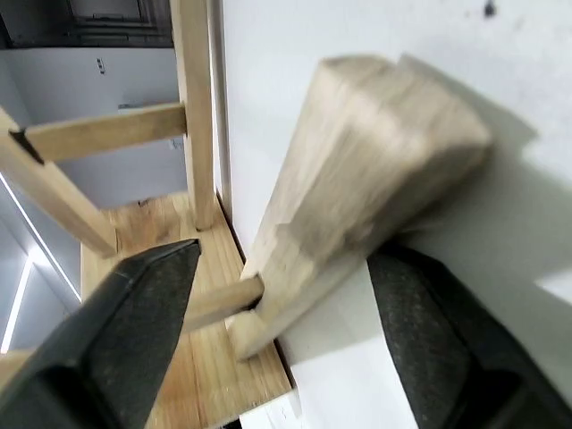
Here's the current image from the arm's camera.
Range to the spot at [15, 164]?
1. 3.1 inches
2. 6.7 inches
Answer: 2
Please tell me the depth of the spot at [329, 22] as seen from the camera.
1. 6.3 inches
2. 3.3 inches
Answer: 2
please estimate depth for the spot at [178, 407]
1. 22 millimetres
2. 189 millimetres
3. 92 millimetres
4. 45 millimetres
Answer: 2
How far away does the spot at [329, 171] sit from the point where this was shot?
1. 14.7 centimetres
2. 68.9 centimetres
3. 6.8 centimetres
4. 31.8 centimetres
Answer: 3
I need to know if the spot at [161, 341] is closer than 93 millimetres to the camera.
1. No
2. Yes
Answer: 2
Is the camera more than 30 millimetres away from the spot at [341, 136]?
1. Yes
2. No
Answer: 1
